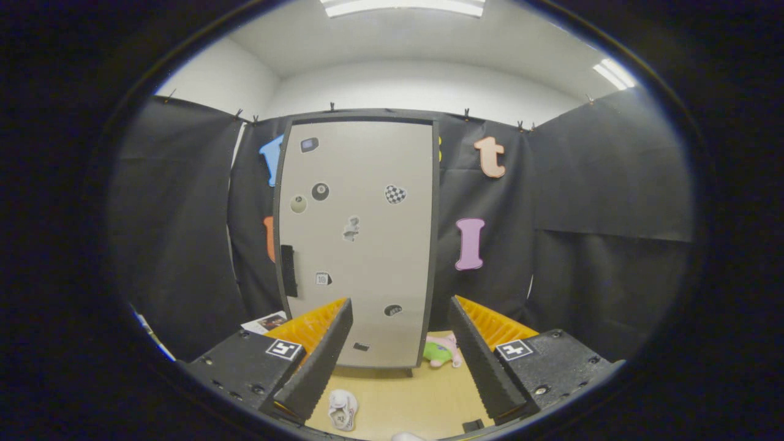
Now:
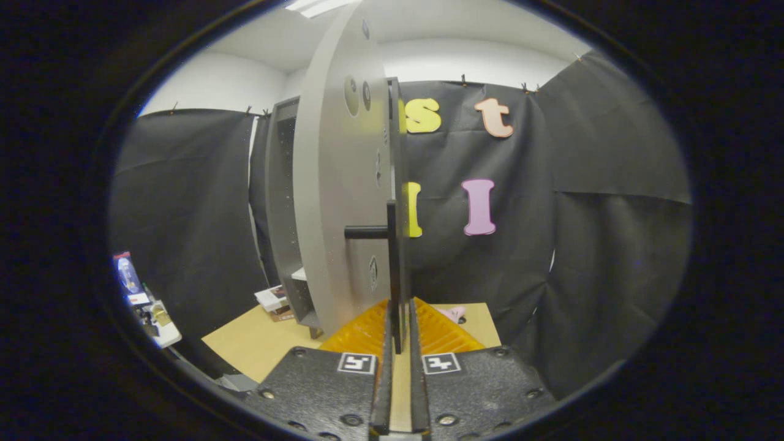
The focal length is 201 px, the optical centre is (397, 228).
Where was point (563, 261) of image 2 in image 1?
[540, 289]
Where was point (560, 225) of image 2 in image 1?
[538, 258]
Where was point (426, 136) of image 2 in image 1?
hidden
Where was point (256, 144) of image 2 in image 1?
[239, 156]
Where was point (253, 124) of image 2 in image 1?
[240, 131]
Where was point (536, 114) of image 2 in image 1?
[527, 154]
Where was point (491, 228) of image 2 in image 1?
[479, 263]
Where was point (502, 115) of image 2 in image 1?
[497, 155]
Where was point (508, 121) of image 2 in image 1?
[502, 161]
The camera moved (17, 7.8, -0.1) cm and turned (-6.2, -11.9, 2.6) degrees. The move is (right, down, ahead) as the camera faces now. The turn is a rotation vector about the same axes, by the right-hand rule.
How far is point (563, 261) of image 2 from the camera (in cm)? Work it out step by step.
In image 1: (540, 289)
Lens distortion: too large to triangulate
Depth ≈ 69.9 cm
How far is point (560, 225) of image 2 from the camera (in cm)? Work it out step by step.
In image 1: (538, 258)
Lens distortion: too large to triangulate
Depth ≈ 73.4 cm
